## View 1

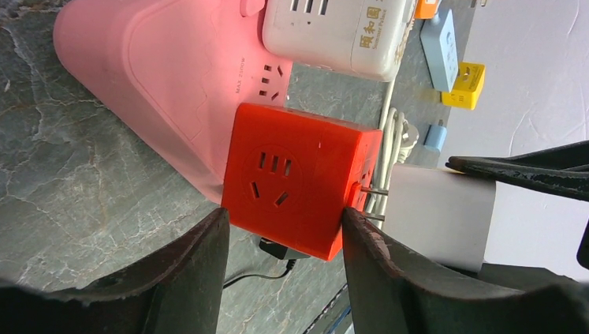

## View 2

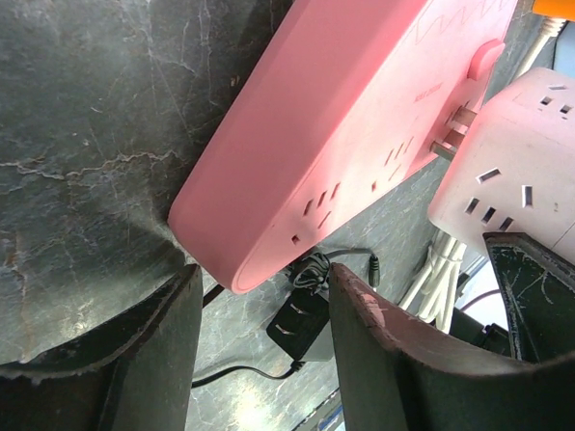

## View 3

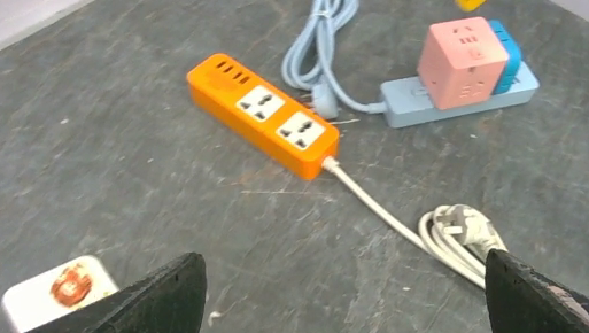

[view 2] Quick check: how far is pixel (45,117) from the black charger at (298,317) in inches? Approximately 6.4 in.
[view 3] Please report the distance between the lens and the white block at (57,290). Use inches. That's 12.3 in.
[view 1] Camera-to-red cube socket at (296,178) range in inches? Its depth is about 5.8 in.
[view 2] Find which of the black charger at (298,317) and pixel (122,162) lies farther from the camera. I think the black charger at (298,317).
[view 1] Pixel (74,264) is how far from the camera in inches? 6.0 in or so.
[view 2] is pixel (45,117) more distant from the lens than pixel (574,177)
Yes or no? No
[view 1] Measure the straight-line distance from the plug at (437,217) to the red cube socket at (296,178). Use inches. It's about 2.5 in.
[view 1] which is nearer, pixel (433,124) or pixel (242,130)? Pixel (242,130) is in front.
